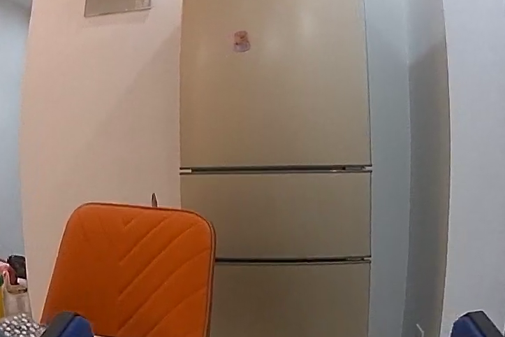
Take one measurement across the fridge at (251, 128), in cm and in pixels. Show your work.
Actual span ≈ 51.4 cm
Edges: (180, 128), (369, 128)
Span in pixels = 369 − 180 = 189 px
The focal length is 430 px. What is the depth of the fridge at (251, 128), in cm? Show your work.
Distance = focal length × actual span ÷ span in pixels = 430 × 51.4 ÷ 189 = 116.9 cm
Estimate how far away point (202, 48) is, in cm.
114.3
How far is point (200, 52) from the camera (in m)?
1.144
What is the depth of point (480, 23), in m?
1.161
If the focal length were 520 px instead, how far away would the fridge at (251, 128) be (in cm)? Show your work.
Distance = focal length × actual span ÷ span in pixels = 520 × 51.4 ÷ 189 = 141.4 cm
